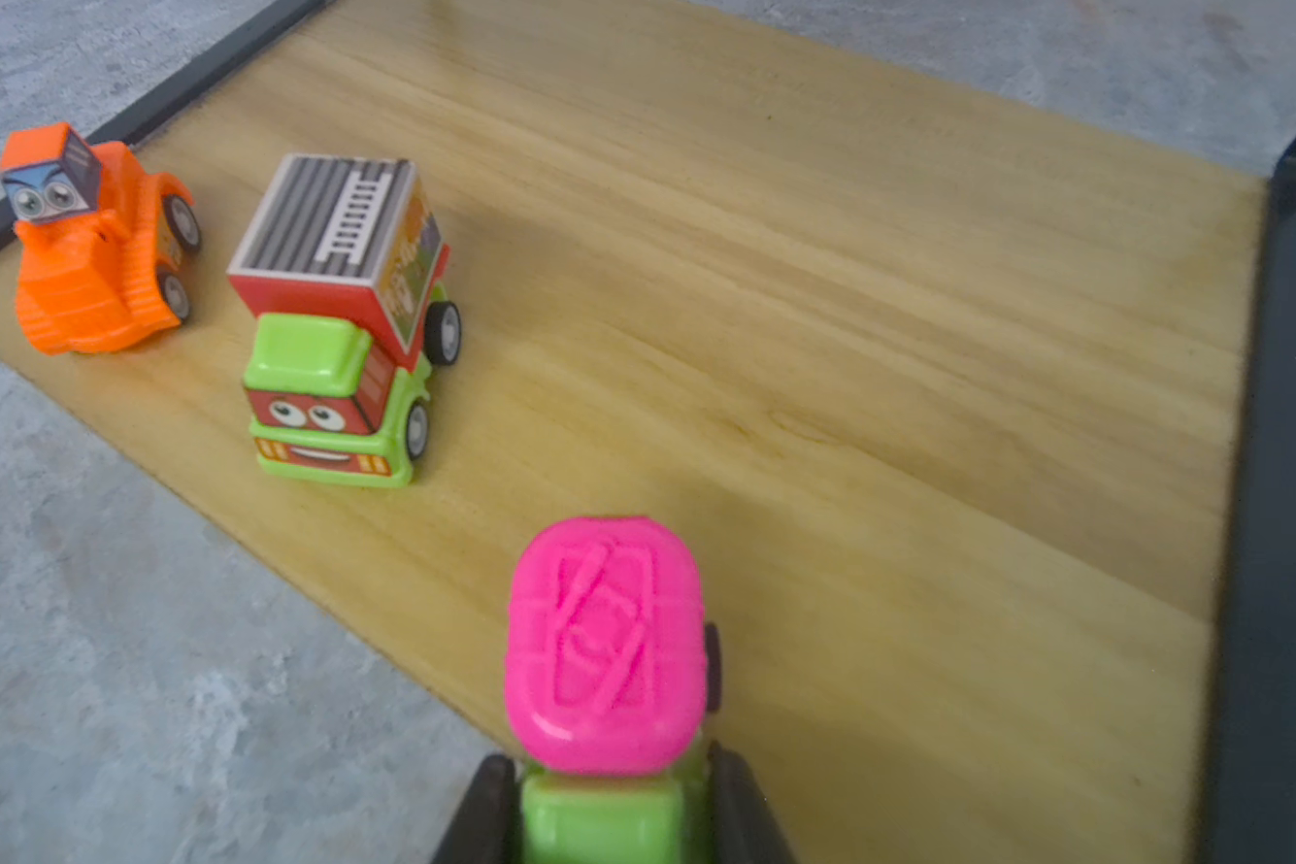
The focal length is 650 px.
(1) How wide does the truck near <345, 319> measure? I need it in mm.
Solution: The truck near <345, 319>: about 39 mm.
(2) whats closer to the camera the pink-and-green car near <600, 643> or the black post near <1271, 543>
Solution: the pink-and-green car
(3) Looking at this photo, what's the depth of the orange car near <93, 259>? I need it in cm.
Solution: 13.6 cm.
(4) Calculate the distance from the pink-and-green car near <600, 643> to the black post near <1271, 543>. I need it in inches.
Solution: About 4.9 in apart.
